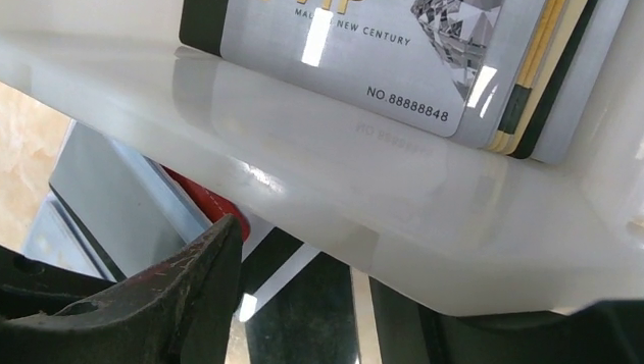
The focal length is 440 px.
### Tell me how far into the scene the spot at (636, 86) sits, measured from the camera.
110 mm from the camera.

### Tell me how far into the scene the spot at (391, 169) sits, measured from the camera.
97 mm from the camera.

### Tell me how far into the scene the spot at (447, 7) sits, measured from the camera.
117 mm from the camera.

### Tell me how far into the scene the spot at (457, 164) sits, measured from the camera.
107 mm from the camera.

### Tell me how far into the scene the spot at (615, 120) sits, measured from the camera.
110 mm from the camera.

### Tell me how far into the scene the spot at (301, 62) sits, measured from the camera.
140 mm from the camera.

